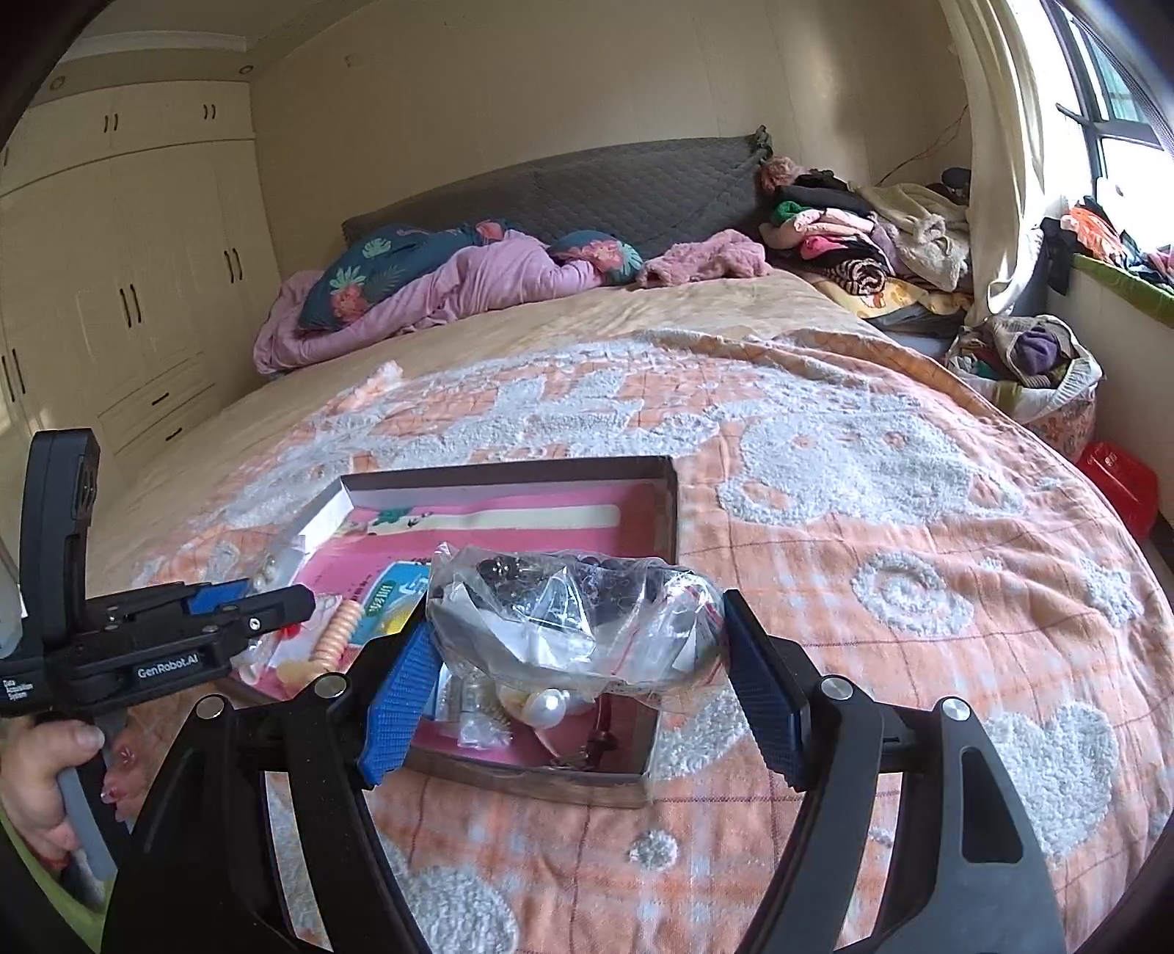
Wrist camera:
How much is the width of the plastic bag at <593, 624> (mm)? Approx. 32 mm
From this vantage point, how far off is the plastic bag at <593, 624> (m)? Approx. 0.10 m
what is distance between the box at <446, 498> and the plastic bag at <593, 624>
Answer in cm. Approx. 29 cm
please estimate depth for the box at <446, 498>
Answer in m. Approx. 0.36 m
